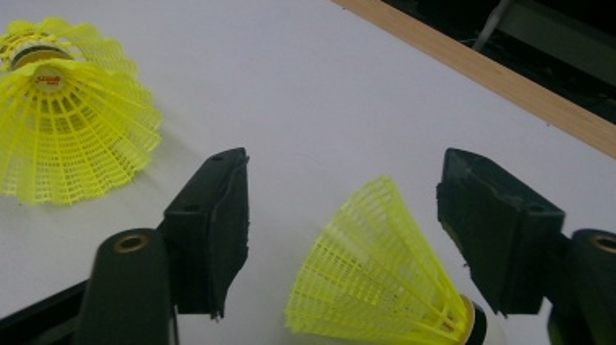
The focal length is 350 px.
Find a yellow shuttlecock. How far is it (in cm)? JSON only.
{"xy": [65, 115], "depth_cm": 16.5}
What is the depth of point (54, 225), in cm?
14.5
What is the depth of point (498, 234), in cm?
7.4
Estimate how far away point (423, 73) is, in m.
0.281
